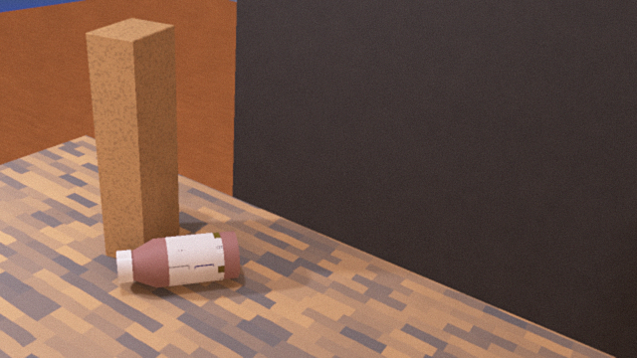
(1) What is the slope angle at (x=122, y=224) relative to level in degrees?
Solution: 90°
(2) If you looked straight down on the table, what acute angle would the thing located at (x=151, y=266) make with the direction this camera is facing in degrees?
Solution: 69°
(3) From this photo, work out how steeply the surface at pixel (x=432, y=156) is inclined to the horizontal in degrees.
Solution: 90°
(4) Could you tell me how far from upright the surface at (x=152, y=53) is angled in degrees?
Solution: 0°
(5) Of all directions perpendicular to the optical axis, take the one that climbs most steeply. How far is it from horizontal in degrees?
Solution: 63°
